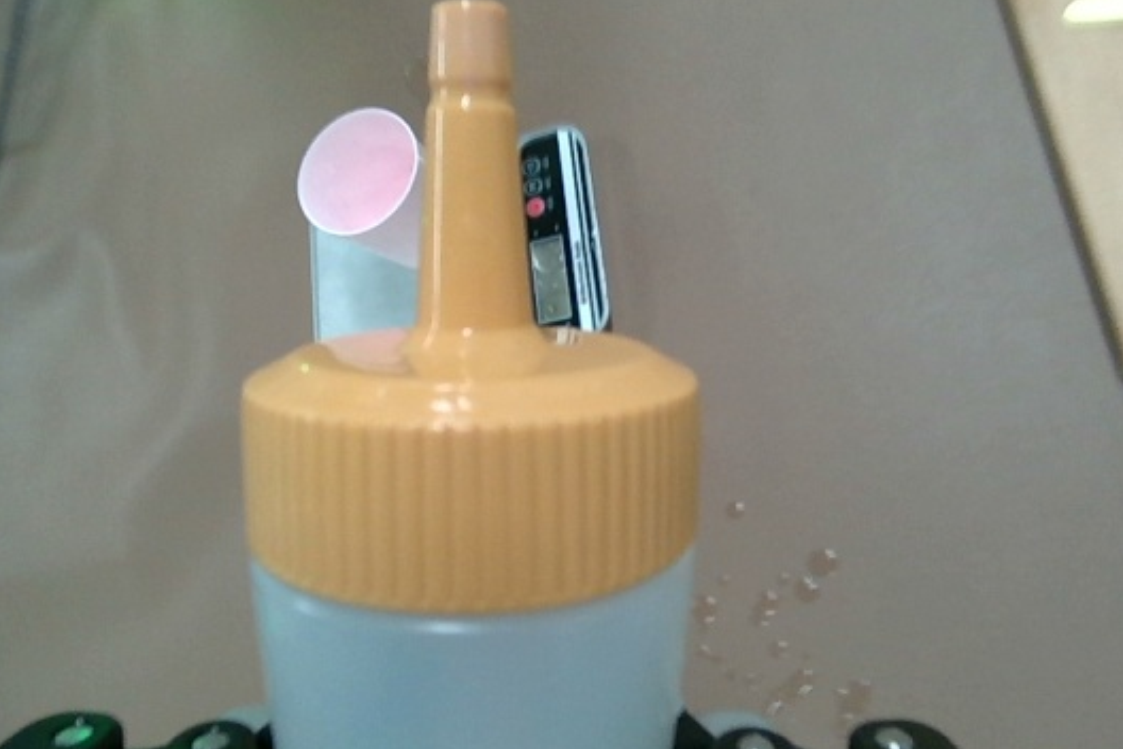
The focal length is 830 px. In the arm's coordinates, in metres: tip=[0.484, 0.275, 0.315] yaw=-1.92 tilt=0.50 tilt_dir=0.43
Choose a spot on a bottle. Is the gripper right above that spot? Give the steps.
Bottle: pixel (475, 479)
Where the gripper would land: (745, 595)
Offset right in the picture: about 0.033 m (measured parallel to the ground, though from here the point appears left of the landing spot)
Offset up in the picture: about 0.028 m
Picture right, in the arm's axes = (cos(yaw), sin(yaw)) = (cos(-1.92), sin(-1.92)) = (-0.342, -0.940)
Picture up, in the arm's axes = (-sin(yaw), cos(yaw)) = (0.940, -0.342)
Move = offset right * picture right + offset up * picture up = 0.033 * (-0.342, -0.940) + 0.028 * (0.940, -0.342) = (0.015, -0.041) m
Goal = tip + move = (0.484, 0.275) + (0.015, -0.041) = (0.499, 0.234) m
Distance to move = sqrt(0.015^2 + (-0.041)^2) = 0.044 m
Lined up (within 0.02 m)? 0.044 >= 0.02, so no
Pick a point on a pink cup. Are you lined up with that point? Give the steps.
Pink cup: pixel (360, 169)
Where the gripper would land: (745, 595)
Offset right in the picture: about -0.181 m
Offset up in the picture: about 0.233 m
Picture right, in the arm's axes = (cos(yaw), sin(yaw)) = (cos(-1.92), sin(-1.92)) = (-0.342, -0.940)
Picture up, in the arm's axes = (-sin(yaw), cos(yaw)) = (0.940, -0.342)
Move = offset right * picture right + offset up * picture up = -0.181 * (-0.342, -0.940) + 0.233 * (0.940, -0.342) = (0.281, 0.090) m
Goal = tip + move = (0.484, 0.275) + (0.281, 0.090) = (0.765, 0.365) m
Distance to move = sqrt(0.281^2 + 0.090^2) = 0.295 m
Lined up (within 0.02 m)? 0.295 >= 0.02, so no
